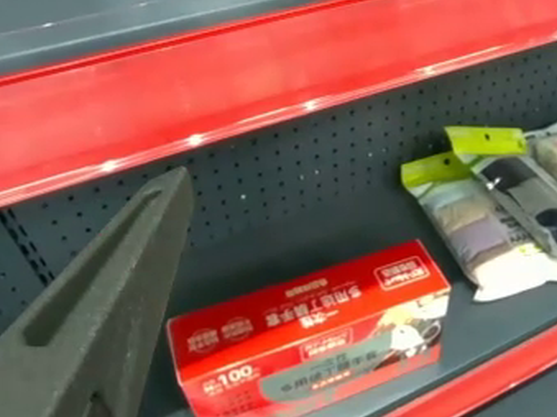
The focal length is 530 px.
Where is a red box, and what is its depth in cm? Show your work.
Position in the image: (308, 340)
Endpoints: (183, 387), (448, 298)
Size in pixels = √((448 − 183)² + (387 − 298)²) = 280 px
Actual size ≈ 23.6 cm
Distance = focal length × actual size / size in pixels = 530 × 23.6 / 280 = 44.7 cm
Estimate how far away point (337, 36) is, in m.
0.216
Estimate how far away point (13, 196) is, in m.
0.181
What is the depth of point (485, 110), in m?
0.766
